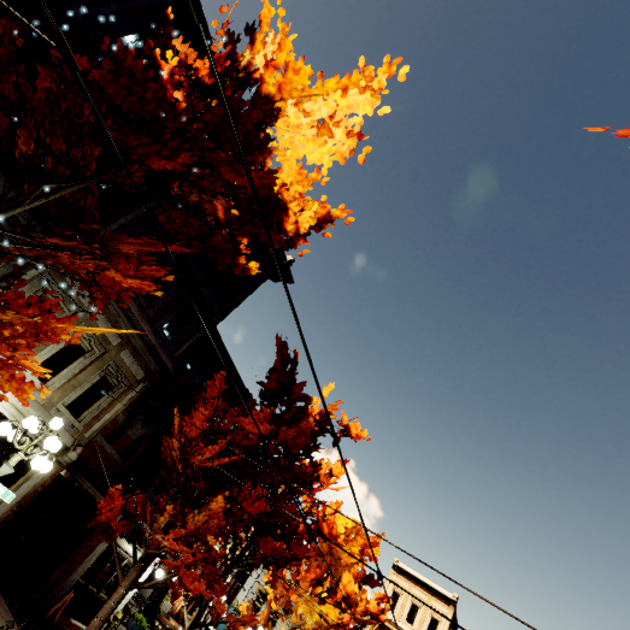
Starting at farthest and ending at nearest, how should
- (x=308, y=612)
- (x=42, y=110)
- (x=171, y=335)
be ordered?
(x=308, y=612), (x=171, y=335), (x=42, y=110)

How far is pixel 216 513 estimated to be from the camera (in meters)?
10.4

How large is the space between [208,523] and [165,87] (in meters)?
10.3

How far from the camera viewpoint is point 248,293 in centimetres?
1634

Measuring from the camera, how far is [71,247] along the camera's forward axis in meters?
6.92

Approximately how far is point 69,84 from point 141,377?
29.1 feet

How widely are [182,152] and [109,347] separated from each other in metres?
8.02

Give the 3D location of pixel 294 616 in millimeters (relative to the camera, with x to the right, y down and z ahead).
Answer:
(-985, 13263, 17367)

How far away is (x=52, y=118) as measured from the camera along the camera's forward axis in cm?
769

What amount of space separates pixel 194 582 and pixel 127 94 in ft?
35.2

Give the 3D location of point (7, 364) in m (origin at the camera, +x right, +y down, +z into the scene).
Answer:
(-4.37, 0.70, 5.20)

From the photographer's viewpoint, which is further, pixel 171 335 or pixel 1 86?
pixel 171 335

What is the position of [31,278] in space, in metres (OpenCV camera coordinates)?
(-7.44, -0.96, 9.59)

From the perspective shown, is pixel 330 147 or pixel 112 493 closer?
pixel 330 147

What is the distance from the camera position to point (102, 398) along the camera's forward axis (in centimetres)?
1206

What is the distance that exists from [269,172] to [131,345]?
8.76 metres

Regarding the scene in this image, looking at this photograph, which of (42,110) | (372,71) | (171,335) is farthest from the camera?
(171,335)

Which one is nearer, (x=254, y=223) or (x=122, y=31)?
(x=254, y=223)

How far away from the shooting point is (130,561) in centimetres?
1484

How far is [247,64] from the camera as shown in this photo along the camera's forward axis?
6.53m

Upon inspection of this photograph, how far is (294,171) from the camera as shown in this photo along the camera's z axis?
6664 millimetres

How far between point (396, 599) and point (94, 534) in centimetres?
2924

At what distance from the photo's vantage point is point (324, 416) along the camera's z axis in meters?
12.4
